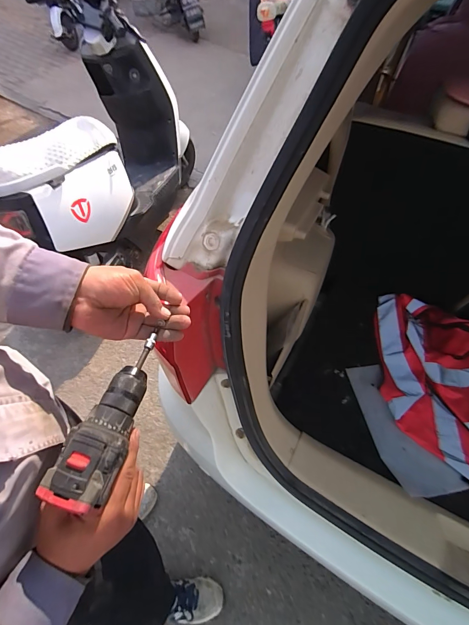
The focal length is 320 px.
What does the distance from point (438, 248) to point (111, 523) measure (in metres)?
0.86

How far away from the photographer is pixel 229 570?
998 mm

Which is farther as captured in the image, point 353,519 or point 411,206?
point 411,206

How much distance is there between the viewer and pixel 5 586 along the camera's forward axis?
28.7cm

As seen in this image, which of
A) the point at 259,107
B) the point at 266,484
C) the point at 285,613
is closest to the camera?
the point at 259,107

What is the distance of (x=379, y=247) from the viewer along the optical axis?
87.6cm

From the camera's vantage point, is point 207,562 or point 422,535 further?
point 207,562

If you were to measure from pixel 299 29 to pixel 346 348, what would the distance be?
0.67 meters

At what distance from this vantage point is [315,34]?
447mm

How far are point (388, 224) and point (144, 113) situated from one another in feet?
5.27

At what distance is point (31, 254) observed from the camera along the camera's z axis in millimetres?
325

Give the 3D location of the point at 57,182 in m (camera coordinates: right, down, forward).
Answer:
(-0.636, -0.461, 1.180)

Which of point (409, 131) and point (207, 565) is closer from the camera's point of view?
point (409, 131)

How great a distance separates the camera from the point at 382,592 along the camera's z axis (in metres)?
0.56

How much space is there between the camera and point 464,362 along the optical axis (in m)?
0.84

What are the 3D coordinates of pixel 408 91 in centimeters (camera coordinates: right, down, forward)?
(72.6, -91.2, 141.6)

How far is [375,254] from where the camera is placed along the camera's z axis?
0.90m

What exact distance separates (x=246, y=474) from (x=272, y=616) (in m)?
0.67

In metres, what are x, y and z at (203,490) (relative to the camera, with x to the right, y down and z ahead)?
(-0.119, 0.689, 1.174)

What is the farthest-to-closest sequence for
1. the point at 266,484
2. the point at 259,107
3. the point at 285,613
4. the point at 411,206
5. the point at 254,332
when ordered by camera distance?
the point at 285,613 → the point at 411,206 → the point at 266,484 → the point at 254,332 → the point at 259,107

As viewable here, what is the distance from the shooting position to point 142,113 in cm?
183.7

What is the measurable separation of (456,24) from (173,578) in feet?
6.71

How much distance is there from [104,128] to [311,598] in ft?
6.58
